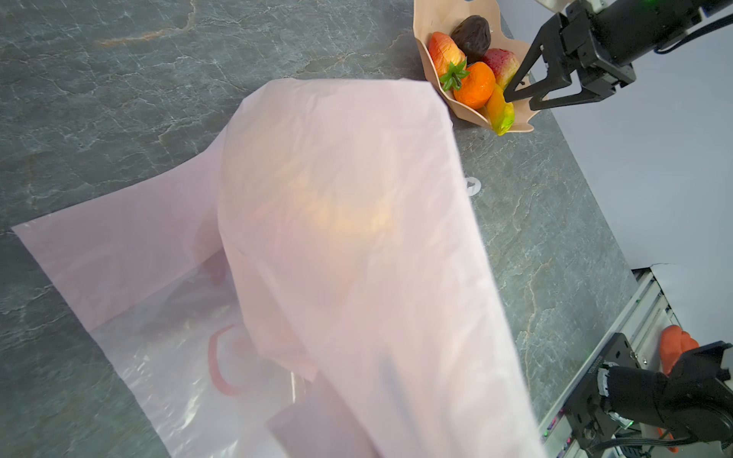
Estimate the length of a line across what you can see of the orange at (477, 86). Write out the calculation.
Real span ≈ 4.5 cm
Edge pixels: (465, 78), (491, 95)
Apparent span = √((491 - 465)² + (95 - 78)²) = 31 px
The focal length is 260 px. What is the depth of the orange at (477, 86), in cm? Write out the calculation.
Distance = focal length · real span / apparent span = 260 · 4.5 / 31 = 37.7 cm
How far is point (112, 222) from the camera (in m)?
0.200
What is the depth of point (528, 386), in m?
0.326
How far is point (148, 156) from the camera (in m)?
0.222
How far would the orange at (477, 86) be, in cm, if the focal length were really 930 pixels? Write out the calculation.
Distance = focal length · real span / apparent span = 930 · 4.5 / 31 = 135.0 cm
